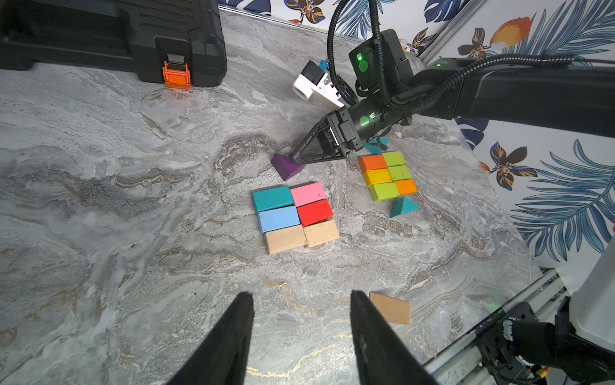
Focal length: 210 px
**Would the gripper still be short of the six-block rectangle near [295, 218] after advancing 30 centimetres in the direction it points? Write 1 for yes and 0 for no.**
0

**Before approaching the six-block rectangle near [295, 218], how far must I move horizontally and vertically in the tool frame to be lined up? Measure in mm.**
Left by 11 millimetres, down by 108 millimetres.

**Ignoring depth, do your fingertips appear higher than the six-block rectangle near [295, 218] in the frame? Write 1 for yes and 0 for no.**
0.

